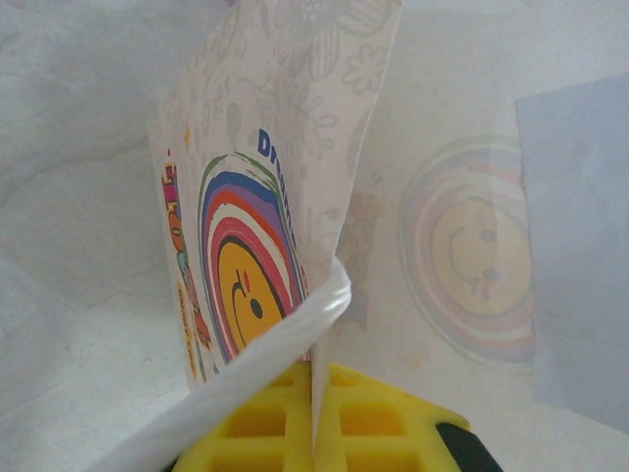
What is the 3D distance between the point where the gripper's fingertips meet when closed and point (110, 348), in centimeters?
27.6

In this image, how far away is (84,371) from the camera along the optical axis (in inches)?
11.85

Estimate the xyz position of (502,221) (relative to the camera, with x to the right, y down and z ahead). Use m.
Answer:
(0.274, -0.022, 0.543)

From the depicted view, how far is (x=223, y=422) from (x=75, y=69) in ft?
1.221

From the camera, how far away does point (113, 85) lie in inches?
13.46

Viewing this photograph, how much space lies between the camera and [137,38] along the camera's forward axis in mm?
355

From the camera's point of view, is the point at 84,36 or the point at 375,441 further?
the point at 84,36

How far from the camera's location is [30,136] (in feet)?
1.029

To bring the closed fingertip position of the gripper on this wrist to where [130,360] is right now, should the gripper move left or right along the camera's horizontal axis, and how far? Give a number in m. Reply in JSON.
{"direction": "left", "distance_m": 0.147}

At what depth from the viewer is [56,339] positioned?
0.978 ft

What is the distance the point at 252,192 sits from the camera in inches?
7.44

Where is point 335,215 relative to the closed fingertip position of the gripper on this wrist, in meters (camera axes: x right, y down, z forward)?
(0.007, -0.041, 0.020)

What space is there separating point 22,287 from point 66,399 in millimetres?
93

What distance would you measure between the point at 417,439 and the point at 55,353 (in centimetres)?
32.5

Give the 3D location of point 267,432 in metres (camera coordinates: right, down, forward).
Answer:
(-0.008, 0.036, 0.071)

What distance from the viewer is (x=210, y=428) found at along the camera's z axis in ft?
0.206

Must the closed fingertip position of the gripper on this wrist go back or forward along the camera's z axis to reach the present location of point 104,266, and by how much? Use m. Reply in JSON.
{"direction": "forward", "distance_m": 0.225}

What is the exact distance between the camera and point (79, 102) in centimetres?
33.0

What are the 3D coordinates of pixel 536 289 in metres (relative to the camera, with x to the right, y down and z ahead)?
(0.319, 0.073, 0.537)

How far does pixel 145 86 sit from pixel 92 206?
4.75 inches

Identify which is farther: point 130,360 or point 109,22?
point 109,22

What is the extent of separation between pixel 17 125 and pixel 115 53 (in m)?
0.104

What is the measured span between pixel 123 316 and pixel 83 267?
51 mm

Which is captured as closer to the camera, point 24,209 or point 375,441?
point 375,441

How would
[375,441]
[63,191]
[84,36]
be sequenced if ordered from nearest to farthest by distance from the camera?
[375,441] → [63,191] → [84,36]

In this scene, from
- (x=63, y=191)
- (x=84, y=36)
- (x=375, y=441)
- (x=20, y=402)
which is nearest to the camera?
(x=375, y=441)

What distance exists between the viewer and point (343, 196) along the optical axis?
0.370ft
